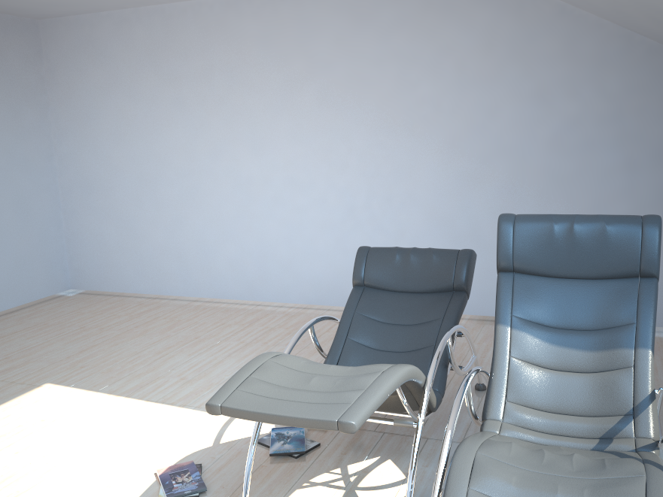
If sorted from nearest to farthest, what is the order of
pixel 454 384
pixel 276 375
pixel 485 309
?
pixel 276 375 → pixel 454 384 → pixel 485 309

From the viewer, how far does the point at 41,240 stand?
715 centimetres

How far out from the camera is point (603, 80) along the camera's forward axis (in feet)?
16.7

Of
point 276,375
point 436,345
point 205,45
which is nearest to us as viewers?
point 276,375

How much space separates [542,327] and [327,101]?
11.5 ft

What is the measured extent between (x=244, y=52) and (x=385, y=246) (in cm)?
223

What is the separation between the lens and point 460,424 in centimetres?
382

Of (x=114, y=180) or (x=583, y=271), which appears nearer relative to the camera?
(x=583, y=271)

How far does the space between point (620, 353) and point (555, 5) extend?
329 cm

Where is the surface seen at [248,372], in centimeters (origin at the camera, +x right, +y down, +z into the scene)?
(-35, 52, 280)

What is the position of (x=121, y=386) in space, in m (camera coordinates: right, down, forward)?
(-1.45, 0.96, 4.65)

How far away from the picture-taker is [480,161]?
5557 mm

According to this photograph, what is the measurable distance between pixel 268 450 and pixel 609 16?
3.80 m

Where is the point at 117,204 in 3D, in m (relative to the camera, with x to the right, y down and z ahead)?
(-2.26, -0.47, 7.08)

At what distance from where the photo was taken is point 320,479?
3.30 m

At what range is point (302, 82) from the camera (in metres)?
6.04

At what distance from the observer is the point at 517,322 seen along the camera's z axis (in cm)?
307

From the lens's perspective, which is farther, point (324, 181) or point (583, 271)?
point (324, 181)

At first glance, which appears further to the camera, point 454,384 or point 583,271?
point 454,384

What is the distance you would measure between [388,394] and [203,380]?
2.42 meters

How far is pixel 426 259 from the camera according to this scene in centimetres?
403

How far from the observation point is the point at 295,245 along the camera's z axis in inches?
251

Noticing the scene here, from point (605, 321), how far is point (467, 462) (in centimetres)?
109
